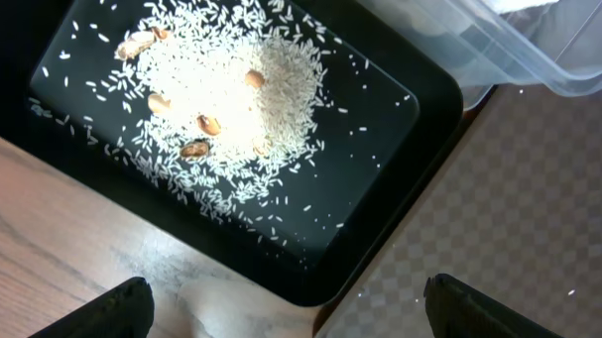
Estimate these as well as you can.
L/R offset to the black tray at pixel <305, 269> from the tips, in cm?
1.6 centimeters to the right.
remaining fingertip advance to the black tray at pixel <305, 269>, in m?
0.132 meters.
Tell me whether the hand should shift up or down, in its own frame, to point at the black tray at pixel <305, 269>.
Down.
